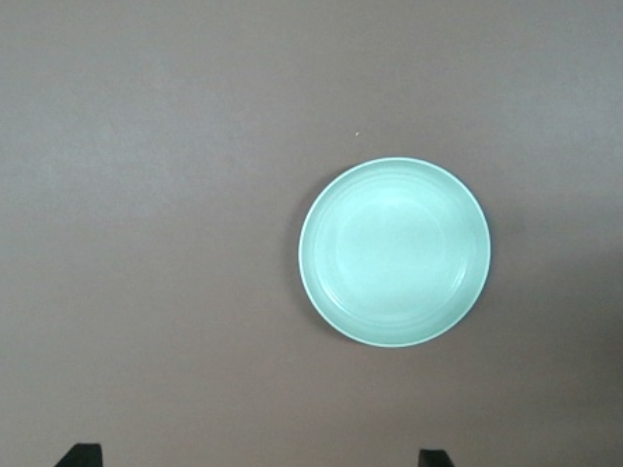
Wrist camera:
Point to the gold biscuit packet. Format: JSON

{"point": null}

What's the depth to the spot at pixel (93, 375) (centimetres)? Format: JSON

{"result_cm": 54.9}

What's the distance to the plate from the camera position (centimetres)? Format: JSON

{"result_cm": 53.9}

